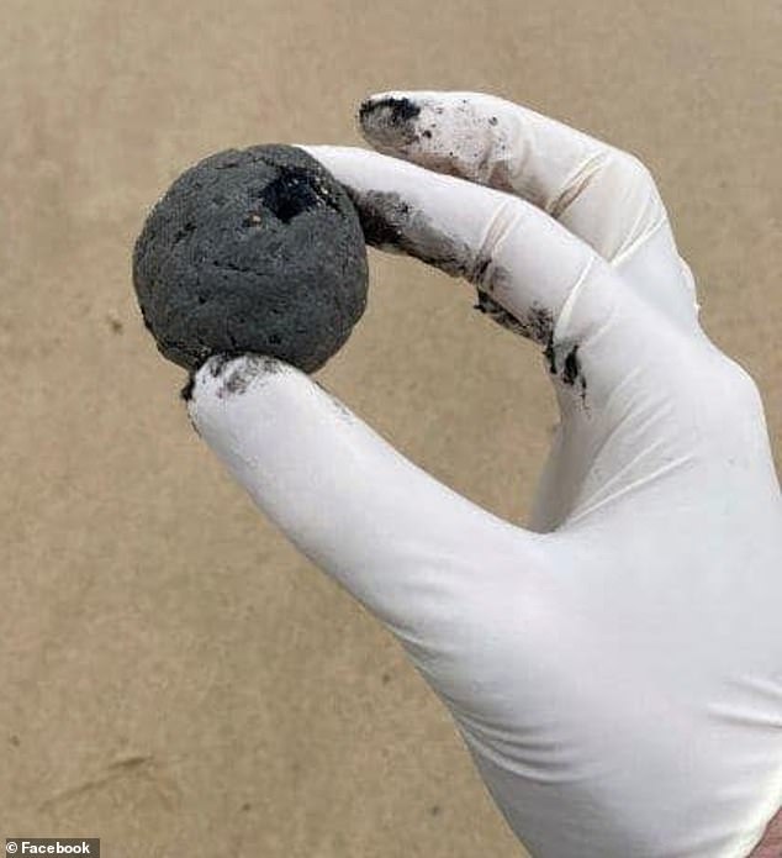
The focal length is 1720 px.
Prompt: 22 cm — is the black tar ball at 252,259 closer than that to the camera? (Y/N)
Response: N.

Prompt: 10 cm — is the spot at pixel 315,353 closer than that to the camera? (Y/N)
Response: N.

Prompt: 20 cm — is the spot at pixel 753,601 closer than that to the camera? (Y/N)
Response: N.

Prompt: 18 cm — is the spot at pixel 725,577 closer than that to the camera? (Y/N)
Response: N.

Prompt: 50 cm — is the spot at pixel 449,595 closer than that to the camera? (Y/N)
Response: Y.

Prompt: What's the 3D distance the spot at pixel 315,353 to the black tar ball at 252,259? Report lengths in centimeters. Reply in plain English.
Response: The actual distance between the spot at pixel 315,353 and the black tar ball at 252,259 is close to 2.3 cm.

